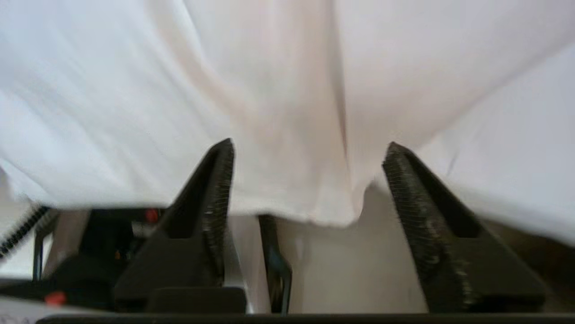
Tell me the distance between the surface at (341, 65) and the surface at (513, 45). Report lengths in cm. 13.4 centimetres.
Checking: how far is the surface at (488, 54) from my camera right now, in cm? 22.4 centimetres.
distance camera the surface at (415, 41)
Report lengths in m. 0.225 metres.
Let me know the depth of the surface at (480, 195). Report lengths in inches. 10.0 inches.
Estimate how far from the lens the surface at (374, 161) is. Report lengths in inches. 10.3 inches.
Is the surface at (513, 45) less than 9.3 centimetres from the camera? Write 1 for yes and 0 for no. 0
